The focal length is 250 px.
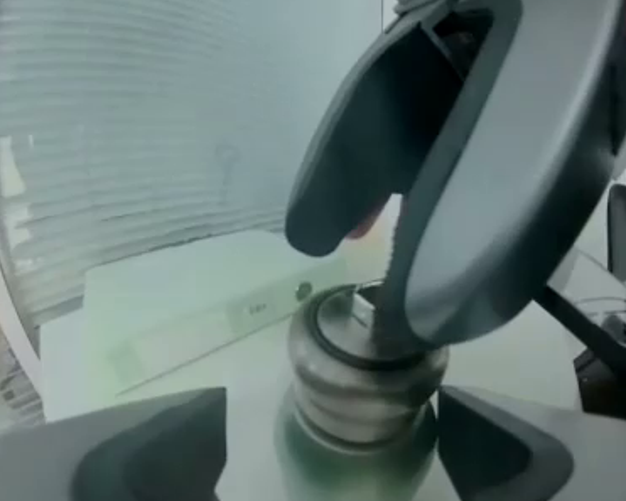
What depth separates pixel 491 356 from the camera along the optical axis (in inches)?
8.80

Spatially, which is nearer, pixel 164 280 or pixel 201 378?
pixel 201 378

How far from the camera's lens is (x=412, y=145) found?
11.7 cm

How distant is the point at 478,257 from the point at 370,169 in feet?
0.296

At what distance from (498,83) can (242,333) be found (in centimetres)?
28.3

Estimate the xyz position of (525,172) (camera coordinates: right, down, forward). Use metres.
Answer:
(0.033, -0.013, 0.032)

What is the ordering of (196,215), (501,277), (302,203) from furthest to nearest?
(196,215) > (302,203) > (501,277)

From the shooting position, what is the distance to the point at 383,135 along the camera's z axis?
0.113 metres

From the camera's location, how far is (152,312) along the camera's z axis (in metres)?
0.214

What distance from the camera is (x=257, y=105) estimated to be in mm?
525

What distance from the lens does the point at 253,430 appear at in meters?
0.165

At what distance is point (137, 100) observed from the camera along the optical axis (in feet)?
1.133

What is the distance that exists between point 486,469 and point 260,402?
0.194 metres

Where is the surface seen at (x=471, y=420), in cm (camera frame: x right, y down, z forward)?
(3.5, 3.8, 4.4)

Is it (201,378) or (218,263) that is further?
(218,263)

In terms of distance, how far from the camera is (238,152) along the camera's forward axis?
520 mm

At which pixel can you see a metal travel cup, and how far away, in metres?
(356, 466), 0.048 metres

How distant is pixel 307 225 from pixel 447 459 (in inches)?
3.89
